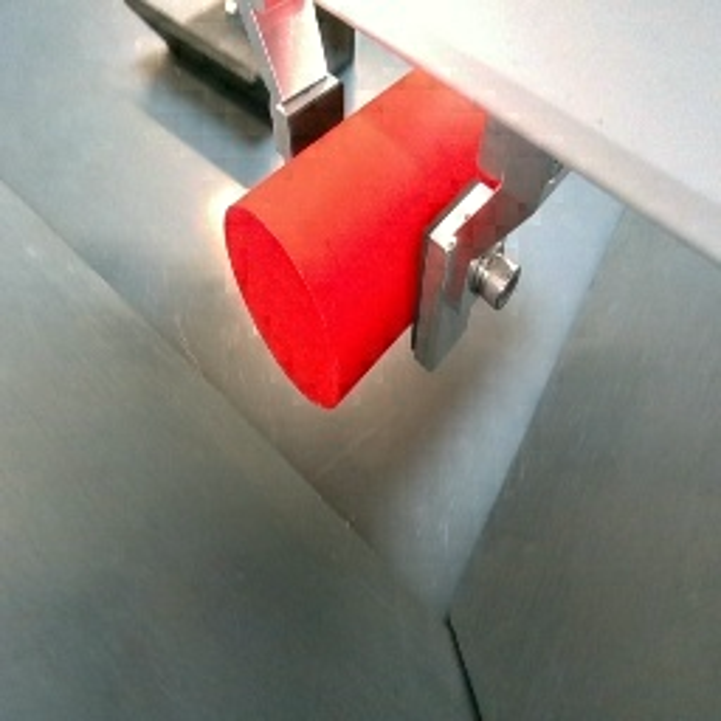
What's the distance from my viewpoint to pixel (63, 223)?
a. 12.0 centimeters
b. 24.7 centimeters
b. 24.7 centimeters

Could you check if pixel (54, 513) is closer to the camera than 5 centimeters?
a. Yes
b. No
b. No

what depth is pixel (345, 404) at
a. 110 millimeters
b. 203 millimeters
b. 203 millimeters

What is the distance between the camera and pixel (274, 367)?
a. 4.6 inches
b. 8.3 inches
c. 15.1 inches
b. 8.3 inches

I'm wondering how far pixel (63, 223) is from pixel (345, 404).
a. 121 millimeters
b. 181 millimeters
b. 181 millimeters

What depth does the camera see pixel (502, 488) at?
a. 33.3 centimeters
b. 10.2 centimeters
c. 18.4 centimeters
c. 18.4 centimeters

